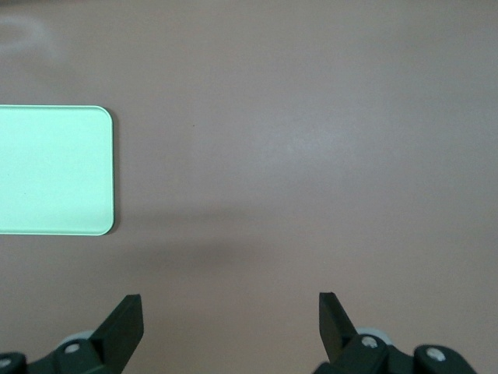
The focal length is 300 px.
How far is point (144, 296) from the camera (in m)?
0.63
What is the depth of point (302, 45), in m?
0.60
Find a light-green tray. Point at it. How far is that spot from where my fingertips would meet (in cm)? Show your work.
Where the fingertips would meet: at (231, 298), depth ≈ 16.4 cm
Light-green tray: at (56, 148), depth ≈ 61.6 cm
Ahead = object depth - fingertip depth = 61.6 - 16.4 = 45.2 cm
Right of the fingertips ≈ -39.1 cm
Down from the fingertips ≈ -14.2 cm
Distance = √(ahead² + right² + down²) = √(45.2² + (-39.1)² + (-14.2)²) = 61.4 cm
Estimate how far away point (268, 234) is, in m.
0.62
